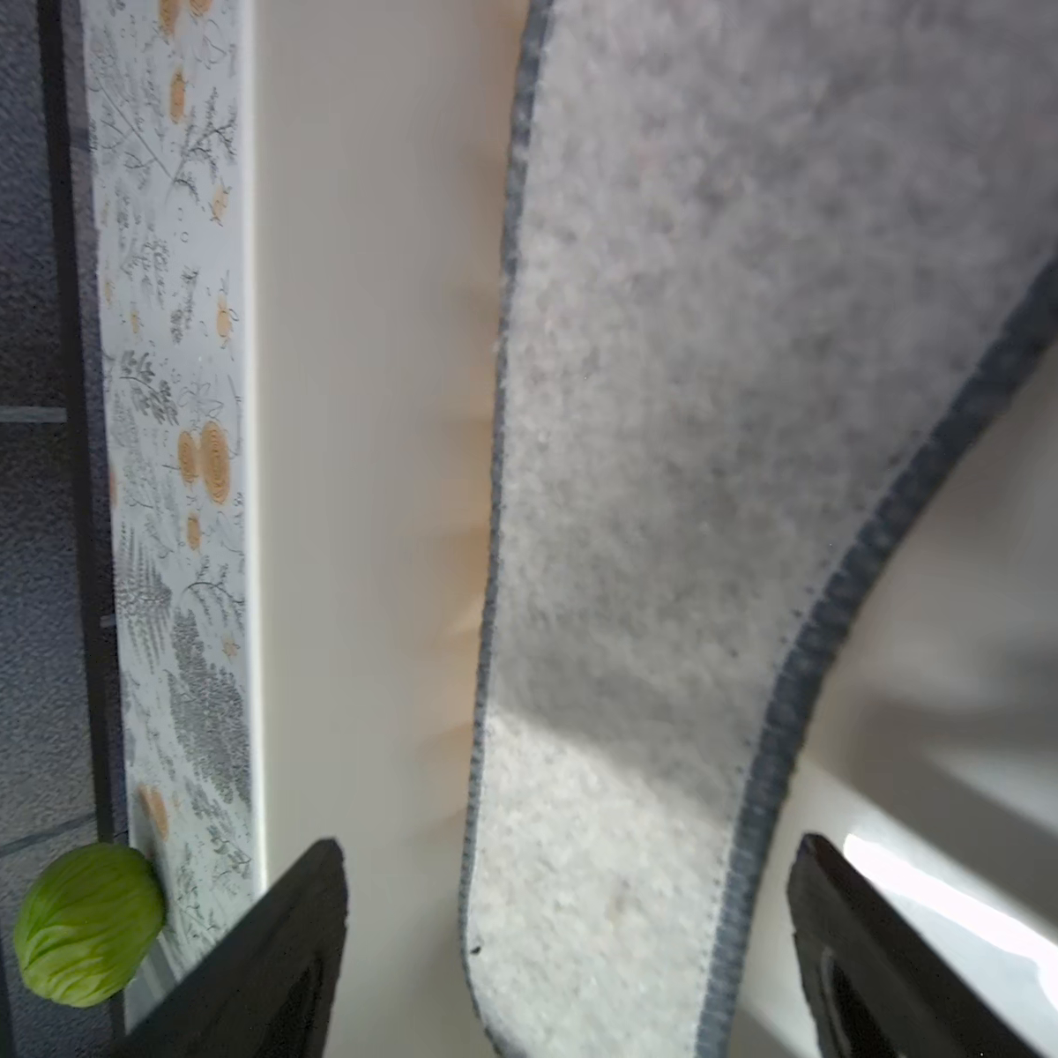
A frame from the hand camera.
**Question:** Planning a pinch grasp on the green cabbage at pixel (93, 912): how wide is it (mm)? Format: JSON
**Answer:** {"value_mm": 90}

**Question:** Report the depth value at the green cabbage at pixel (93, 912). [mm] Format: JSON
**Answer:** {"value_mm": 420}

